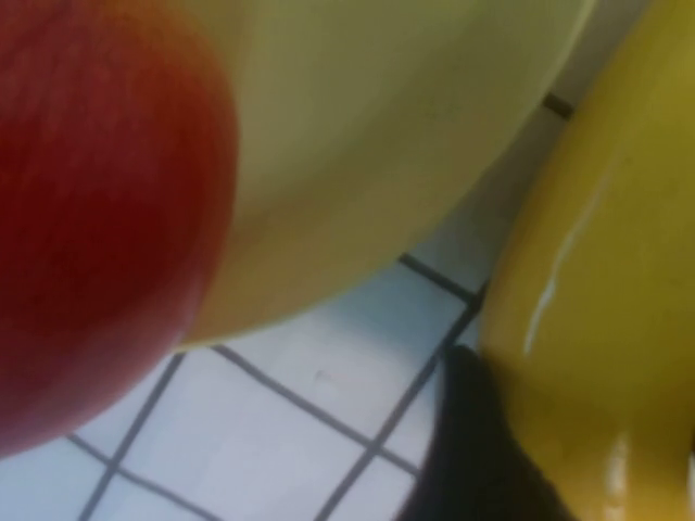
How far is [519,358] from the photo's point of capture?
10.0 cm

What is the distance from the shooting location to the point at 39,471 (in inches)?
6.83

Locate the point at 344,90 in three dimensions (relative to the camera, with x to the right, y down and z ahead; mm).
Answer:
(0, -36, 131)

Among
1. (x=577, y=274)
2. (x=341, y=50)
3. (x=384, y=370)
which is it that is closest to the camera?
(x=577, y=274)

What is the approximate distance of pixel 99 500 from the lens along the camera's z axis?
17.5 cm

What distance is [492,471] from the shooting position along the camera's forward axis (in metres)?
0.076

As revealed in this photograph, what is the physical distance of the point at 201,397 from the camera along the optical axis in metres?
0.163

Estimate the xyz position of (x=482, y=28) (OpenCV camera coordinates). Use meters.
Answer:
(0.024, -0.044, 0.118)

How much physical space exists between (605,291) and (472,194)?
50 mm

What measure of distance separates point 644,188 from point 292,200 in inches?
2.66

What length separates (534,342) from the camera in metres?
0.098

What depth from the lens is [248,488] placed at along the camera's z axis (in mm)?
167

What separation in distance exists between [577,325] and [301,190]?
62 millimetres

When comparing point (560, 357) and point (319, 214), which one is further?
point (319, 214)

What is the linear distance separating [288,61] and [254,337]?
6.3 centimetres

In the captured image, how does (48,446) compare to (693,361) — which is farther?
(48,446)

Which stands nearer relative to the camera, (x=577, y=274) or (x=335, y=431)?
(x=577, y=274)

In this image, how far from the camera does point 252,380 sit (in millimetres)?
160

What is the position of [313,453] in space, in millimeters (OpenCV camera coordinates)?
(-8, 44, 161)

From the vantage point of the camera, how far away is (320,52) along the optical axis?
130 mm

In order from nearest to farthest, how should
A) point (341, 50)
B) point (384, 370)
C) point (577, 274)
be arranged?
point (577, 274) → point (341, 50) → point (384, 370)

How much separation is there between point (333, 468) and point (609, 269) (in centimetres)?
9.2
